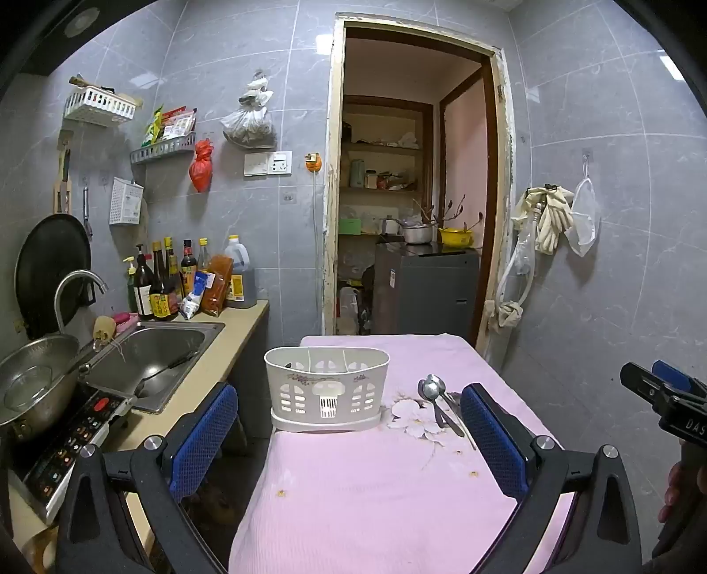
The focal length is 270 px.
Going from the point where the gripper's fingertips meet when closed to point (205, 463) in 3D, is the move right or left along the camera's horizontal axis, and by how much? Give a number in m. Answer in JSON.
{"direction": "left", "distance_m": 0.052}

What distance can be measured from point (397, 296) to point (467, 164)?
102.2 centimetres

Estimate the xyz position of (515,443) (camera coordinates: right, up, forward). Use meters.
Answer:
(0.052, -0.042, 0.065)

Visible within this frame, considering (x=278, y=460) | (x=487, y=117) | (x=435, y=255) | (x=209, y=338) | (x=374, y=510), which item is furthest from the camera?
(x=435, y=255)

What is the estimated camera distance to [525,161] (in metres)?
0.853

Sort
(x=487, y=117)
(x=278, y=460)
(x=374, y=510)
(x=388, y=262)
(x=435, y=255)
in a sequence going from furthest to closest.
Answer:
(x=388, y=262) → (x=435, y=255) → (x=487, y=117) → (x=278, y=460) → (x=374, y=510)

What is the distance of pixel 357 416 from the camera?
0.413m

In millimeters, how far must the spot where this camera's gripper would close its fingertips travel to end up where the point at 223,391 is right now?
60

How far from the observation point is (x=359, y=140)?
1.988 meters

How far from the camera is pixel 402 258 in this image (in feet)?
4.444

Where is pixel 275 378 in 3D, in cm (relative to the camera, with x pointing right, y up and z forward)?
(-10.7, -10.3, 37.7)

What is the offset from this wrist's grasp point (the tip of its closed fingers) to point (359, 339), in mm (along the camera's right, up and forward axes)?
(27, -50, 586)

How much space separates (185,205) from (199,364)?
65.4 centimetres

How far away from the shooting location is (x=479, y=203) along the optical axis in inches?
55.59

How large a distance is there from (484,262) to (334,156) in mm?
793

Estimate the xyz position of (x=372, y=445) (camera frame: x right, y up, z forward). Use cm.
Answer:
(3.6, -21.8, 38.9)

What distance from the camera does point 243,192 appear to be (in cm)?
85.6

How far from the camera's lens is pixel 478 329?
1181mm

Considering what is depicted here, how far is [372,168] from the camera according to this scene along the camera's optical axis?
2100mm

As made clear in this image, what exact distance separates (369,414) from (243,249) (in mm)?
701

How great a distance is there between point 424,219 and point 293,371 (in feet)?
6.714

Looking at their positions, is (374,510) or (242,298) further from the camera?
(242,298)

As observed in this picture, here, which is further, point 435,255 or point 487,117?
point 435,255

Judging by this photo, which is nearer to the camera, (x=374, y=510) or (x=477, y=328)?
(x=374, y=510)

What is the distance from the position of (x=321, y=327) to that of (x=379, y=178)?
1.591 m

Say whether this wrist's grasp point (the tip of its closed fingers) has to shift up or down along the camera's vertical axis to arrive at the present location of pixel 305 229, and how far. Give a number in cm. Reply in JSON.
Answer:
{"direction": "up", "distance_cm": 31.2}

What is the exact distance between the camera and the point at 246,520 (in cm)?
24.9
